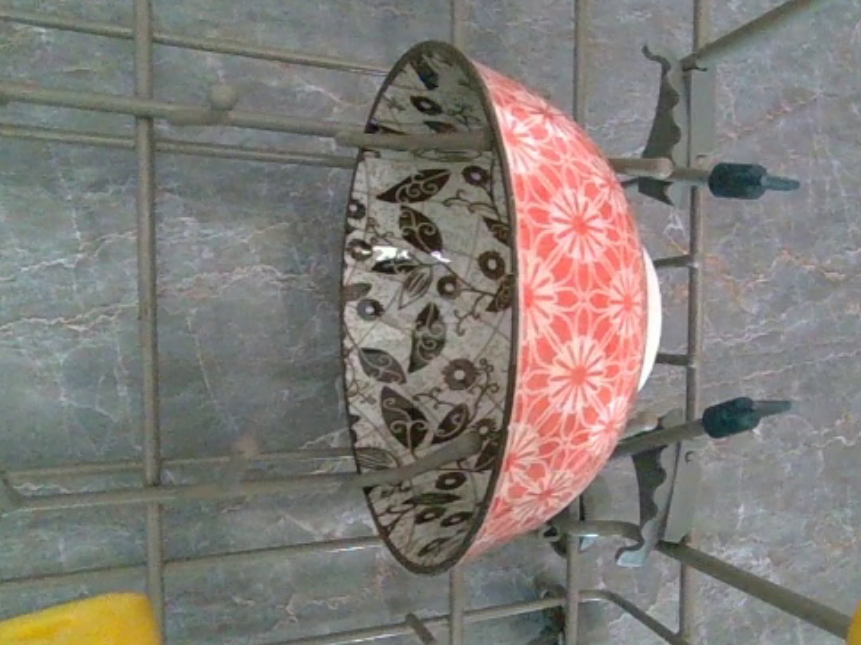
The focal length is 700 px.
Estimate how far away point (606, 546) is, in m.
0.29
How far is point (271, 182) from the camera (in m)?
0.23
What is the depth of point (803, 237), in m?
0.33
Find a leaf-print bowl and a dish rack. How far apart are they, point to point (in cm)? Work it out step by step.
Leaf-print bowl: at (492, 278), depth ≈ 20.8 cm
Dish rack: at (671, 171), depth ≈ 19.5 cm
Difference across the image ≈ 5.8 cm
Depth difference = 20.8 - 19.5 = 1.3 cm
Total distance = √(difference across the image² + depth difference²) = √(5.8² + 1.3²) = 5.9 cm
